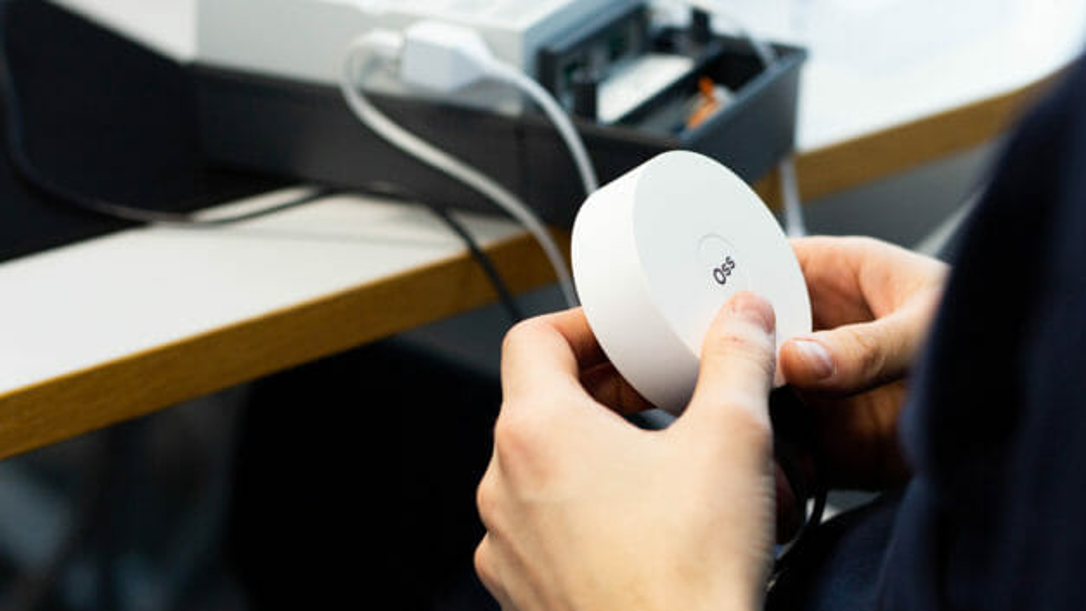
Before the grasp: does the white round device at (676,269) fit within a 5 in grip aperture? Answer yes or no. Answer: Yes.
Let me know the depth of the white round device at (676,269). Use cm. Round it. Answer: 74
